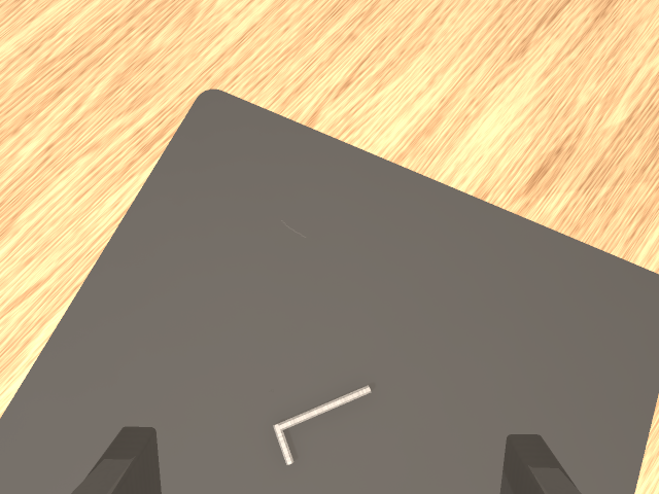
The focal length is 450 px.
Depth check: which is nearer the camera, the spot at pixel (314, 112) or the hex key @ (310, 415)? the hex key @ (310, 415)
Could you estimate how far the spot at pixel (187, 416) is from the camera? 27.4 centimeters
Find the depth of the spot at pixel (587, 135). 33.2 centimeters
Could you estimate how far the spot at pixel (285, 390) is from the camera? 27.9 centimeters
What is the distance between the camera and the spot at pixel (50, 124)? 32.3 centimeters
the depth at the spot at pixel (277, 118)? 32.8 centimeters
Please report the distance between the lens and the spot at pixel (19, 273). 29.4 centimeters
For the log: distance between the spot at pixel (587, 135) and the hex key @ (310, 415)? 27.7 centimeters
